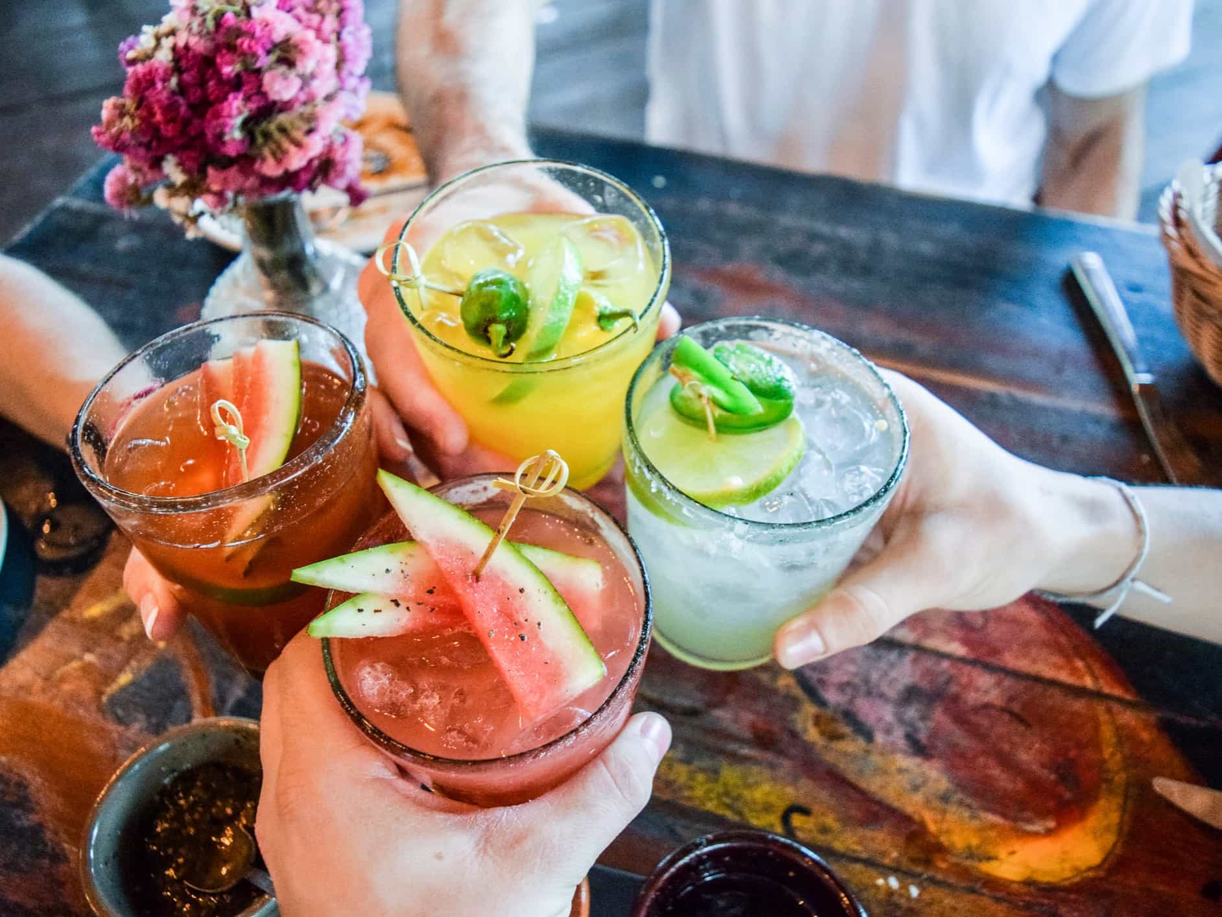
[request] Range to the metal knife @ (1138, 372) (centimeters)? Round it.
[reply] 45 cm
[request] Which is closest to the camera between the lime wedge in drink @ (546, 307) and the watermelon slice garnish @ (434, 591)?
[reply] The watermelon slice garnish
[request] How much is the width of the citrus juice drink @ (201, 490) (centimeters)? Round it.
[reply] 8 cm
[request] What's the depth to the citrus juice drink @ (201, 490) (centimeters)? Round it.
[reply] 31 cm
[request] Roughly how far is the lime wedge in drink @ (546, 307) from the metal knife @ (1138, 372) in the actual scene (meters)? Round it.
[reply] 0.25 m
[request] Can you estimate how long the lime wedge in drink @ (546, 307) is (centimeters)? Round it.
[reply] 5 cm
